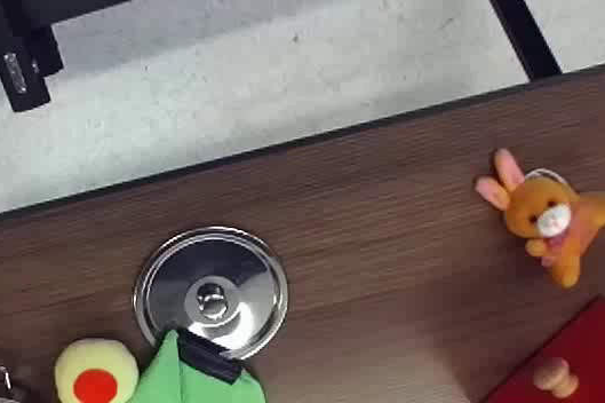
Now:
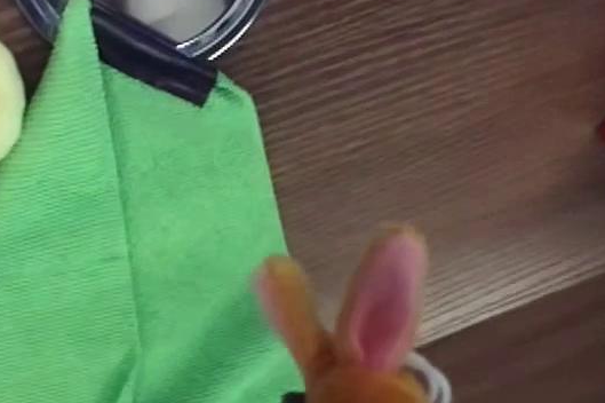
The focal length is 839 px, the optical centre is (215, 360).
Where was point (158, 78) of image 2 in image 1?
[210, 370]
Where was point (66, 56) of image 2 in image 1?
[162, 358]
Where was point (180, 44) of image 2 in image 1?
[227, 350]
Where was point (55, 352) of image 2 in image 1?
out of view
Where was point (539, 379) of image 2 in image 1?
out of view
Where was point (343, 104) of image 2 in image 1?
[316, 383]
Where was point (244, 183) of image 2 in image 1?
out of view
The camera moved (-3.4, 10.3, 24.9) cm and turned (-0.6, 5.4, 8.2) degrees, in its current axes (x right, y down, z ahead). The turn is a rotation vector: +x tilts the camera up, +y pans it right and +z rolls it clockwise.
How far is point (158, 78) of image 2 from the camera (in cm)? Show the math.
Same point in image 1: (210, 370)
Lens distortion: small
With the camera's turn undone = (210, 370) rotated by (0.6, -5.4, -8.2) degrees = (132, 368)
Disparity in y = 368 - 78 = 290 px
Pixels from centre = 368 - 360 = 8 px
Depth = (focal length × move down - pixels from centre × move ahead) / disparity = (839 × 10.3 - 8 × 24.9) / 290 = (8641.7 - 199.2) / 290 = 8442.5 / 290 = 29.1 cm
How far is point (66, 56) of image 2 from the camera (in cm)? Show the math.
Same point in image 1: (162, 358)
Lens distortion: small
With the camera's turn undone = (162, 358) rotated by (0.6, -5.4, -8.2) degrees = (82, 363)
Disparity in y = 363 - 56 = 307 px
Pixels from centre = 363 - 360 = 3 px
Depth = (focal length × move down - pixels from centre × move ahead) / disparity = (839 × 10.3 - 3 × 24.9) / 307 = (8641.7 - 74.7) / 307 = 8567 / 307 = 27.9 cm
